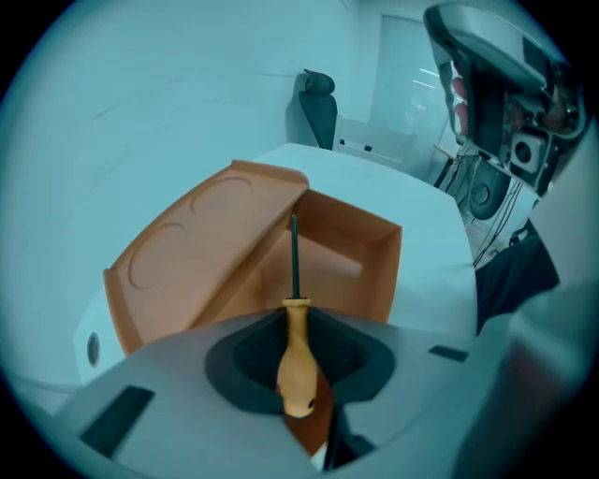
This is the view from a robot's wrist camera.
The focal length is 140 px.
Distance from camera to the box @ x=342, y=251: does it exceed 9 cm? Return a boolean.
true
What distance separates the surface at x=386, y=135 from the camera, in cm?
Its depth is about 46.4 cm.
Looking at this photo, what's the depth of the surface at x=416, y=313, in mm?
The depth is 136 mm.
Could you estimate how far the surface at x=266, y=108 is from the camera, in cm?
The depth is 56.8 cm.
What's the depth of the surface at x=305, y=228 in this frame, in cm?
About 21.1 cm from the camera.
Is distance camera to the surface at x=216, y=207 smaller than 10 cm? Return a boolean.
false
